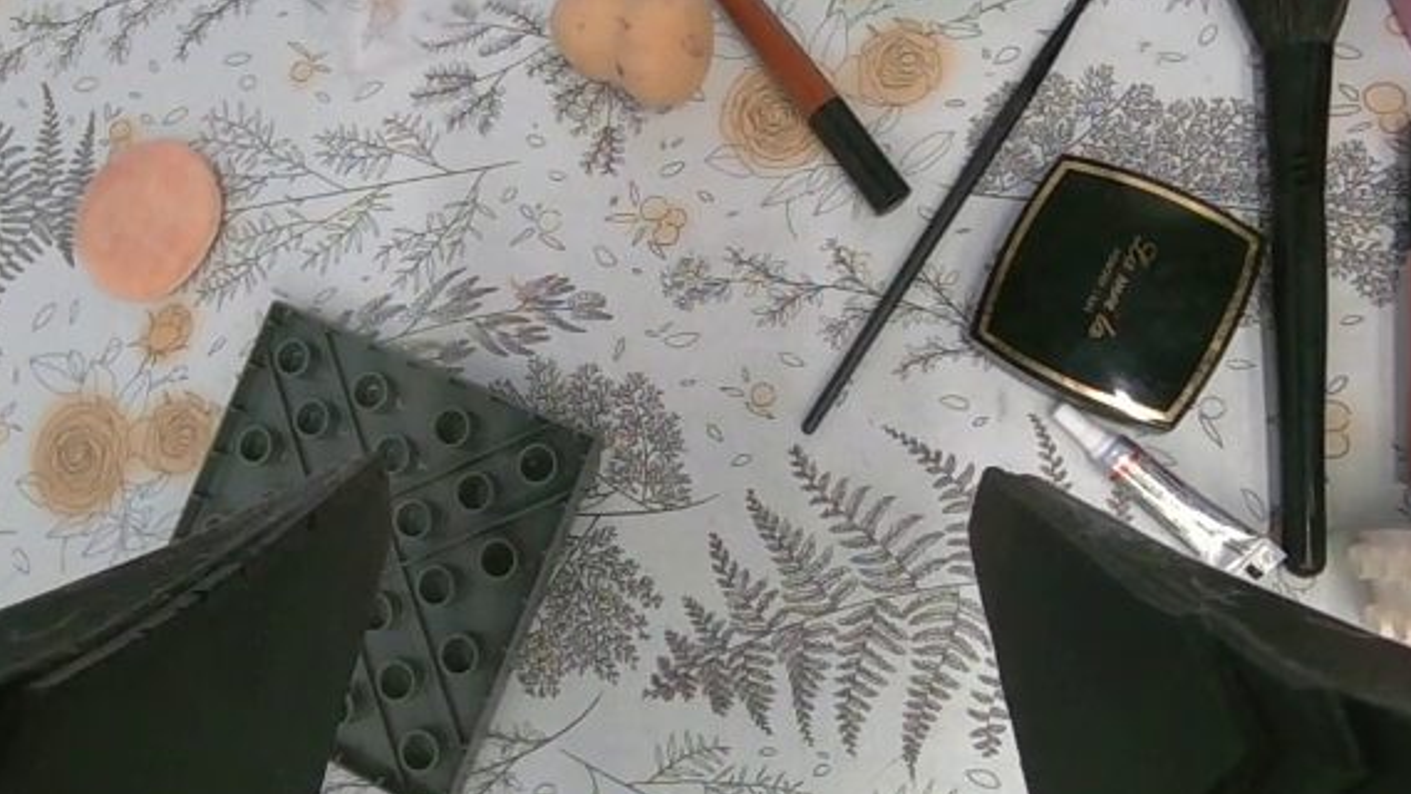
Input: Turning the image 90 degrees clockwise, in which half would the black square compact land, bottom or top?
Output: bottom
Input: Would the black square compact be on the right or left hand side of a person facing the camera head-on?
Output: left
